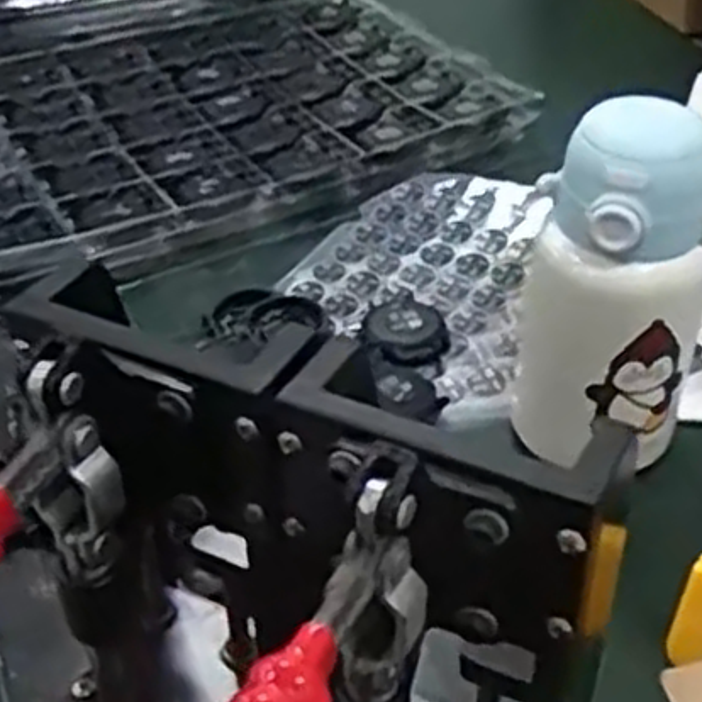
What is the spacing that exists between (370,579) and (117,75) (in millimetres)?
744

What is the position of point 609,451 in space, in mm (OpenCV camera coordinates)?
(127, 50, 568)

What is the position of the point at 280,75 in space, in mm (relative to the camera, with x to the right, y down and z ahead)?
(-57, -223, 941)

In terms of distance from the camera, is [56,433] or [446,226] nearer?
[56,433]

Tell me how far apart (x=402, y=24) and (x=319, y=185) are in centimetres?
27.3

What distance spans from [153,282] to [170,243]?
0.091 ft

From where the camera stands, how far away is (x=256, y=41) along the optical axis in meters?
0.980

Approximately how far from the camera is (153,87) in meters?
0.929

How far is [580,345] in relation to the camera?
55.1 cm

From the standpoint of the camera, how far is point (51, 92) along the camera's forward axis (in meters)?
0.919

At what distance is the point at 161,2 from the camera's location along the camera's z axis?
1.064 meters

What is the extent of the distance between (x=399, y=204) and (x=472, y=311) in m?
0.124

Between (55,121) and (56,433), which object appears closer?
(56,433)

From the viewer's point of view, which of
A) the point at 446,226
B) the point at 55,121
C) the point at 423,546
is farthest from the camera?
the point at 55,121

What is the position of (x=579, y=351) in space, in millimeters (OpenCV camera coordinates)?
(109, 1, 553)

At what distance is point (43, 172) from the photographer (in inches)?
31.87

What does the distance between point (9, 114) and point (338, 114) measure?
0.254 m

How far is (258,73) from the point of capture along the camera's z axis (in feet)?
3.070

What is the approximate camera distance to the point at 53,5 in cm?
103.4

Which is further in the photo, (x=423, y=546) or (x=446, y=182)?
(x=446, y=182)

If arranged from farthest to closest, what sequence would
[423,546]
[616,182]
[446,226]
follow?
1. [446,226]
2. [616,182]
3. [423,546]

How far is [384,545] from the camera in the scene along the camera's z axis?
0.286 m

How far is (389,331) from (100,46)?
50.9cm
